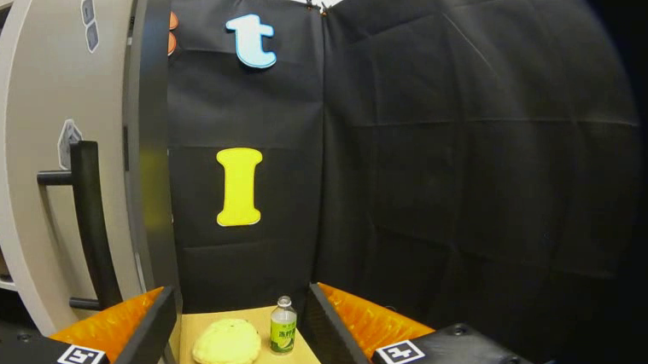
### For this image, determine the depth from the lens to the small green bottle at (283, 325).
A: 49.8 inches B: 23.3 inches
B

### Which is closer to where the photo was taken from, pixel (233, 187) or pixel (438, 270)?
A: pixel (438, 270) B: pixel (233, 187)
A

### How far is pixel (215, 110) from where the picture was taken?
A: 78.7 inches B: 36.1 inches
B

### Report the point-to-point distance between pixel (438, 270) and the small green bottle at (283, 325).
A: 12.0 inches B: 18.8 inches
B

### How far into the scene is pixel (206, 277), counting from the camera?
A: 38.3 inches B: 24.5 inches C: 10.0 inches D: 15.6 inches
A

